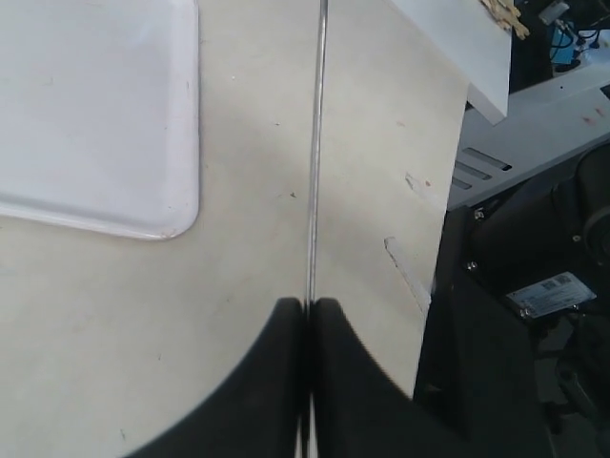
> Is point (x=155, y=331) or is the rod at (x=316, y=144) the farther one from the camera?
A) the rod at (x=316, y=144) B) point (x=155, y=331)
A
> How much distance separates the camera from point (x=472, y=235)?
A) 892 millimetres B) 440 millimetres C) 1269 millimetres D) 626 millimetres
B
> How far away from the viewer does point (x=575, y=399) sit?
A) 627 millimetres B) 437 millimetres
B
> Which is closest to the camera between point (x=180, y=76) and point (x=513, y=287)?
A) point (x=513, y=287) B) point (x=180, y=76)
B
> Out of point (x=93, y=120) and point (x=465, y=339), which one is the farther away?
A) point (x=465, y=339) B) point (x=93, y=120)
A
